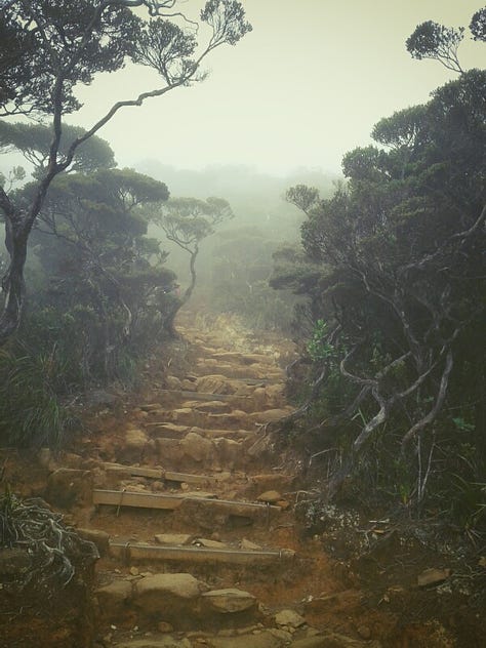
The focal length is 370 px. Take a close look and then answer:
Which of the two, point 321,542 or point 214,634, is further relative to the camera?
point 321,542

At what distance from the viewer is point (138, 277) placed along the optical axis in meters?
14.5

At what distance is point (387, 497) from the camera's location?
5.61 m

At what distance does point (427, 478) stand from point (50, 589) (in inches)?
194

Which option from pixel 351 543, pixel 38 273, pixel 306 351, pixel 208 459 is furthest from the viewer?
pixel 38 273

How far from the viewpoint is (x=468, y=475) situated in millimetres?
5488

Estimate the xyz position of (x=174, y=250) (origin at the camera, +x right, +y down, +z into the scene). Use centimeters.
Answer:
(-536, -577, 2947)

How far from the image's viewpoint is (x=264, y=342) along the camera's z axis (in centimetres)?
1599

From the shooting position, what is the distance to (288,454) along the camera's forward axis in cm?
716

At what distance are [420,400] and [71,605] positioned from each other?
5.81m

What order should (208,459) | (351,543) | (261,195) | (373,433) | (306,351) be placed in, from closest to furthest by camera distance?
(351,543)
(373,433)
(208,459)
(306,351)
(261,195)

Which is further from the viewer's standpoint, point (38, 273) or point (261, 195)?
point (261, 195)

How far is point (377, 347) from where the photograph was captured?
758 centimetres

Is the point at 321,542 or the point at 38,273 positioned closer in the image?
the point at 321,542

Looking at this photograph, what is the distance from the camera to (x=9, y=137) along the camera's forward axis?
14883mm

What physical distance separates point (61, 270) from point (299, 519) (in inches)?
452

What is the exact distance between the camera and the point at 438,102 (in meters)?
8.57

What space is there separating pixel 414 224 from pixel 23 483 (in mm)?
8339

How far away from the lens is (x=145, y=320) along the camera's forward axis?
1343 cm

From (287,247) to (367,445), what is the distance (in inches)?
389

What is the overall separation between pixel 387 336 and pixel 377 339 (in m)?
0.20

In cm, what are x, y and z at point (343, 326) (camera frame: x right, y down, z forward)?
(225, 6, 833)

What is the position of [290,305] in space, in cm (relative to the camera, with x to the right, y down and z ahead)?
(230, -91, 1805)
